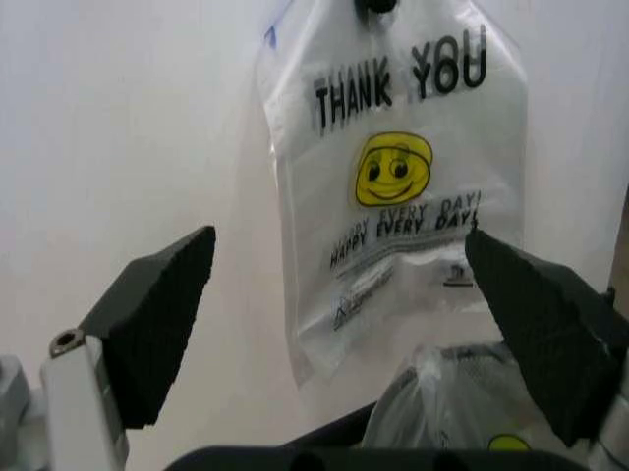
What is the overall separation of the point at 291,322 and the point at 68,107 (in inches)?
11.27

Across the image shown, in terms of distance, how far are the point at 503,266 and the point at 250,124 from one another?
0.321 meters

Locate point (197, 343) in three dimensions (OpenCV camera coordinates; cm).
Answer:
(-15.8, 10.9, 42.9)

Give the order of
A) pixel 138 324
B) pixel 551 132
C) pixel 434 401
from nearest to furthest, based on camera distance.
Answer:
pixel 138 324 < pixel 434 401 < pixel 551 132

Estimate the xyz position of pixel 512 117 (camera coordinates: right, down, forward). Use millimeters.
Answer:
(237, -107, 376)

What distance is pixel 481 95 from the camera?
37.2 centimetres

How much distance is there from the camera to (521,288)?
9.6cm

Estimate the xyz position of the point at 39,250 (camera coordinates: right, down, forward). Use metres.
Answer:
(-0.302, 0.012, 0.345)

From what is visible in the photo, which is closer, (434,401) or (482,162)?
(434,401)

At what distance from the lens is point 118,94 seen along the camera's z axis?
0.327 metres

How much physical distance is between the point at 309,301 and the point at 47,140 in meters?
0.303

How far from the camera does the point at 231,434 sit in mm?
486

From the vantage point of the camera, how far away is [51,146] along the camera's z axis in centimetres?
32.3

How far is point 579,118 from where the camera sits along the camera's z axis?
0.513m

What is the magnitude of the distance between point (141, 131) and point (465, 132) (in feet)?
1.235

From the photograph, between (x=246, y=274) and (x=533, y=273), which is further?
(x=246, y=274)

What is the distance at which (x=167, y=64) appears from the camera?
33.3 cm

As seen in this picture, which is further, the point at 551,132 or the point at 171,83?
the point at 551,132

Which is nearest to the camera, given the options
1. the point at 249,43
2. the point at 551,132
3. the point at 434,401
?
the point at 434,401

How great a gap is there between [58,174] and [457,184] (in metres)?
0.461

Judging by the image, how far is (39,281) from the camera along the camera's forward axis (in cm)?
35.3

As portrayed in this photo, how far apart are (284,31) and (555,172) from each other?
0.489m

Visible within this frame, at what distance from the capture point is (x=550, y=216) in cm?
55.5
